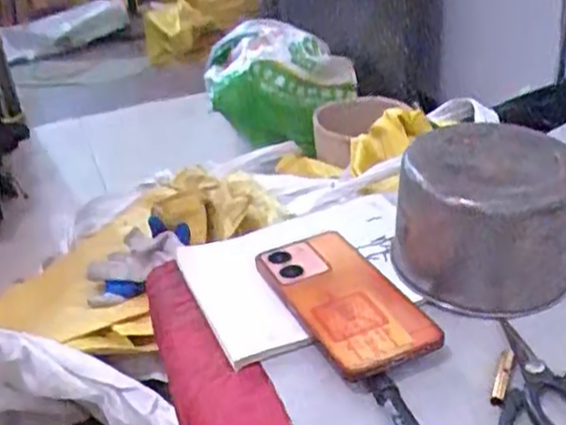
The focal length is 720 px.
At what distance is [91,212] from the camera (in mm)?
1240

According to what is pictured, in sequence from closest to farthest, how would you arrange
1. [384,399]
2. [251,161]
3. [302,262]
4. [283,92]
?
[384,399], [302,262], [283,92], [251,161]

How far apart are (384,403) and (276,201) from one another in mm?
660

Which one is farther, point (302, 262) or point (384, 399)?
point (302, 262)

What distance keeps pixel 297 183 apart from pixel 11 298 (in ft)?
1.49

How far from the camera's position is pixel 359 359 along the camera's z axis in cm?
46.3

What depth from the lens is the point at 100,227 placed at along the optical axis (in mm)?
1261

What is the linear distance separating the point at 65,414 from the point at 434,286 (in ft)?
1.77

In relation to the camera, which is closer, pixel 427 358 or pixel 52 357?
pixel 427 358

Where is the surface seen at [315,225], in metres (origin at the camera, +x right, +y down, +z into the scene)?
(0.028, 0.011, 0.610)

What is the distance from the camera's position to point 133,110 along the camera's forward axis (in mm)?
1368

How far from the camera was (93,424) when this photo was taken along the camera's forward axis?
93.0 cm

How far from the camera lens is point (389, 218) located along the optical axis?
23.75 inches

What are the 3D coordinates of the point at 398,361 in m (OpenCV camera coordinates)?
(0.074, 0.096, 0.464)

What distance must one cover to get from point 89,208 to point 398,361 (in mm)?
882

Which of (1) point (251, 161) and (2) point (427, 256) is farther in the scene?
(1) point (251, 161)

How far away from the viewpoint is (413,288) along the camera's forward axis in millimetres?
544

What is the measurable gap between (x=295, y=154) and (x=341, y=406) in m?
0.84

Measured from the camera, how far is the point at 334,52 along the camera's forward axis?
1.10m

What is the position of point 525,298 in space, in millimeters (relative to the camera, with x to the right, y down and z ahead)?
(170, 60, 504)

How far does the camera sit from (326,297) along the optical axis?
1.669 ft

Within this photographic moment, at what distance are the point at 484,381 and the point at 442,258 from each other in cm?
9.3

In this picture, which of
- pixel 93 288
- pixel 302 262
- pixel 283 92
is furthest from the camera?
pixel 283 92
